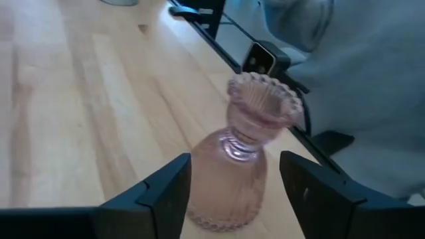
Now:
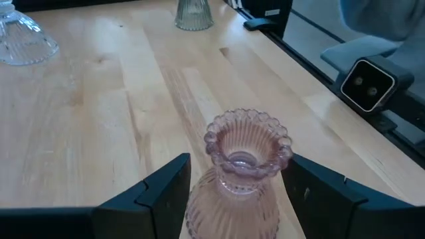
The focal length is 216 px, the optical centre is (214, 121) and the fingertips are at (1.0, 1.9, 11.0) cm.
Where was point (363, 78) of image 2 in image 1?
[256, 58]
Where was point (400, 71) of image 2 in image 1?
[280, 53]
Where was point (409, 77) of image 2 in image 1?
[286, 59]
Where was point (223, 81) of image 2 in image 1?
[134, 52]
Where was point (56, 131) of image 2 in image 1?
out of view
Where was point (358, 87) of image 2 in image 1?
[253, 66]
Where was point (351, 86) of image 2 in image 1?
[248, 66]
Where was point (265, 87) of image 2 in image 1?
[175, 62]
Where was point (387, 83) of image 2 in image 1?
[271, 62]
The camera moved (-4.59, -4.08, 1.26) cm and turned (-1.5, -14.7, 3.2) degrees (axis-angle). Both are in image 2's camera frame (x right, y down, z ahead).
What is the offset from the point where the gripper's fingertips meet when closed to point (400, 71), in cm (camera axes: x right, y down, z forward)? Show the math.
Same point in image 1: (280, 53)
Lens distortion: small
With the camera's turn undone = (280, 53) rotated by (1.5, 14.7, -3.2) degrees = (343, 32)
Shift in x = 343 - 400 = -57 px
Pixels from centre = 343 - 214 = 129 px
Depth = (focal length * move right - pixels from centre * move ahead) / shift = (216 * (-4.59) - 129 * 1.26) / (-57) = (-991.44 - 162.54) / (-57) = -1153.98 / (-57) = 20.2 cm
Right of the camera: about 17.7 cm
Down from the camera: about -4.8 cm
From the fingertips = (right, down, depth) - fingertips = (17.7, -4.8, 20.2) - (1.0, 1.9, 11.0) = (16.7, -6.7, 9.2) cm
If I closed now, would that point be between the fingertips? no
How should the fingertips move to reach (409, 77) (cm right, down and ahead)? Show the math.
Same point in image 1: (286, 59)
Lens distortion: small
With the camera's turn undone = (286, 59) rotated by (1.5, 14.7, -3.2) degrees = (351, 38)
Shift in x = 351 - 409 = -58 px
Pixels from centre = 351 - 214 = 137 px
Depth = (focal length * move right - pixels from centre * move ahead) / shift = (216 * (-4.59) - 137 * 1.26) / (-58) = (-991.44 - 172.62) / (-58) = -1164.06 / (-58) = 20.1 cm
Right of the camera: about 18.5 cm
Down from the camera: about -4.2 cm
From the fingertips = (right, down, depth) - fingertips = (18.5, -4.2, 20.1) - (1.0, 1.9, 11.0) = (17.5, -6.1, 9.1) cm
If I closed now, would that point be between the fingertips? no
